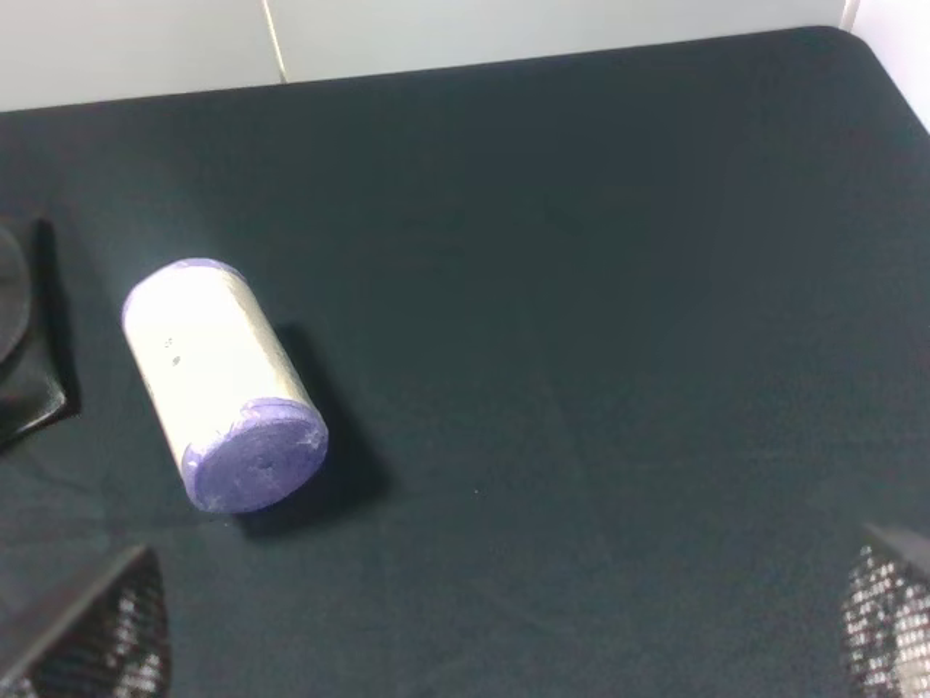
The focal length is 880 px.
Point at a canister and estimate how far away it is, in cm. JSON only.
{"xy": [220, 384], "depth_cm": 39.3}
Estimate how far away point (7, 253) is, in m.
0.506
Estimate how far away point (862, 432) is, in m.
0.428
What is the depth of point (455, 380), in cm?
46.1
